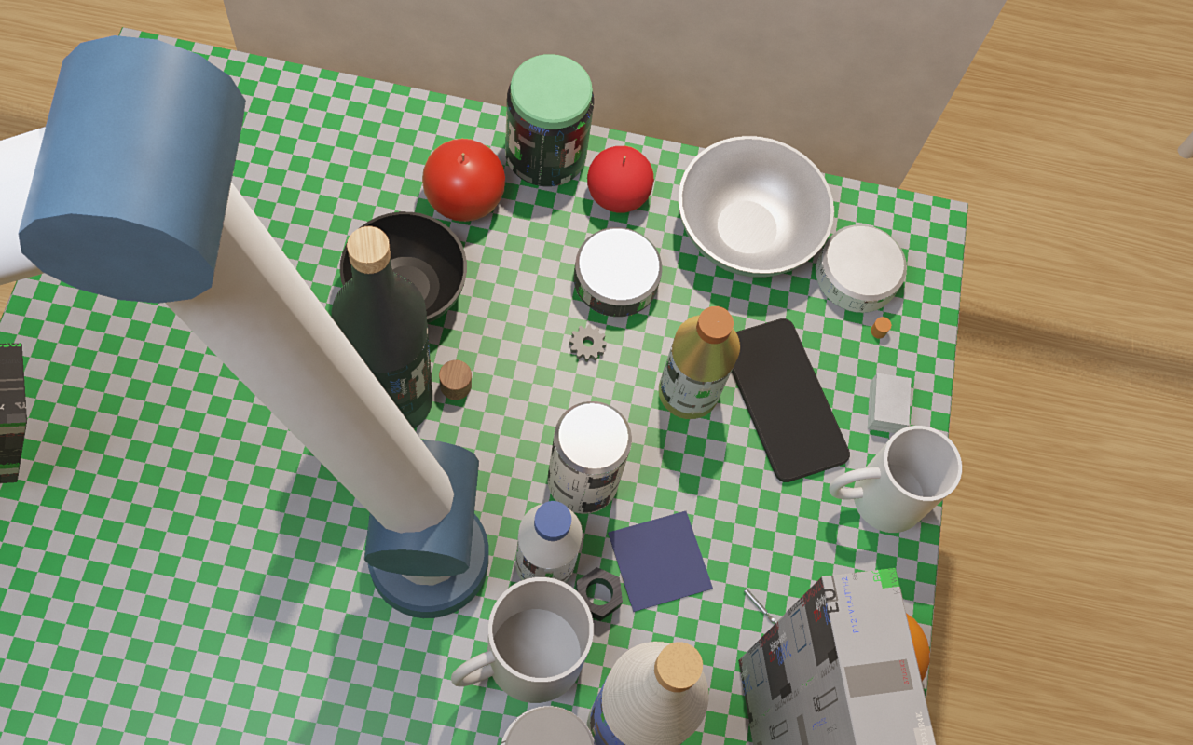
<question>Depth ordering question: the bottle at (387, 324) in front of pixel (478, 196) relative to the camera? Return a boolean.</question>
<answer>True</answer>
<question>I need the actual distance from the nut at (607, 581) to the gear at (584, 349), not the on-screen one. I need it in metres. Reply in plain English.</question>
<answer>Measured in 3D, the distance from the nut at (607, 581) to the gear at (584, 349) is 0.23 m.</answer>
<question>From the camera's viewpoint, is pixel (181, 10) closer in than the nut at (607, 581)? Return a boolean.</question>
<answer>False</answer>
